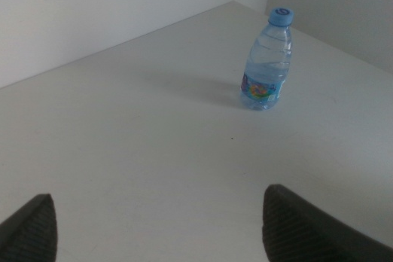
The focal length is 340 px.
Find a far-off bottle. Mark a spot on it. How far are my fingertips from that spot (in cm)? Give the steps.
Where the fingertips would meet: at (166, 209), depth ≈ 11.9 cm
Far-off bottle: at (265, 62), depth ≈ 51.3 cm
Ahead = object depth − fingertip depth = 51.3 − 11.9 = 39.4 cm
Right of the fingertips ≈ 16.0 cm
Down from the fingertips ≈ -12.6 cm
Distance = √(ahead² + right² + down²) = √(39.4² + 16.0² + (-12.6)²) = 44.4 cm
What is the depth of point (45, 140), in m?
0.531
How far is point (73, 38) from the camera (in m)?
0.652
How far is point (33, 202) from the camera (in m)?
0.105
